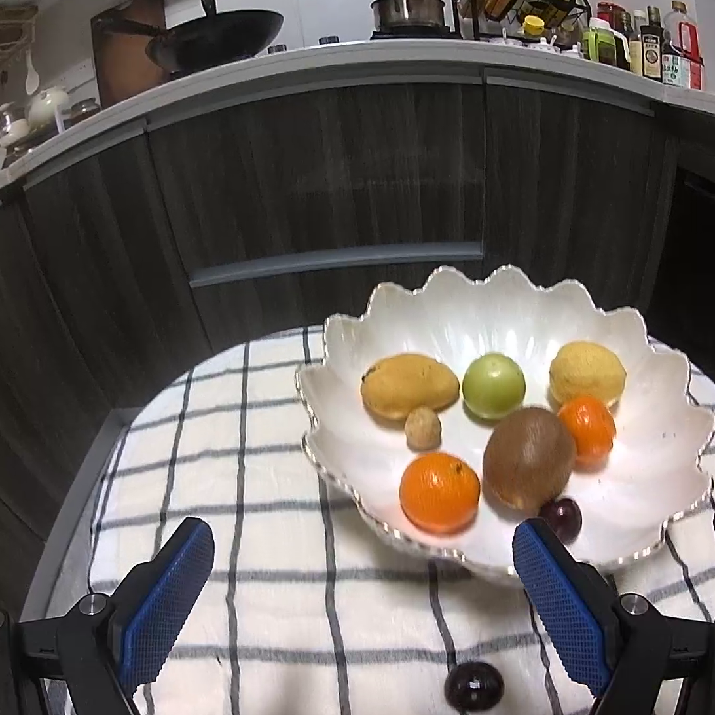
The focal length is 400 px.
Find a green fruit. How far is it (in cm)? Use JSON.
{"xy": [493, 385], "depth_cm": 27.4}
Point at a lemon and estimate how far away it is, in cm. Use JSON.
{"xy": [588, 374], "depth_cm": 25.7}
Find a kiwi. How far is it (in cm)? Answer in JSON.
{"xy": [529, 458], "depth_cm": 21.4}
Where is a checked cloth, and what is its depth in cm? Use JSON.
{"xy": [251, 490], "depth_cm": 27.8}
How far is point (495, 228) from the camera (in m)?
0.676
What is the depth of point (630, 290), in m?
0.737
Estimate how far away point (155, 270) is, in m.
0.725
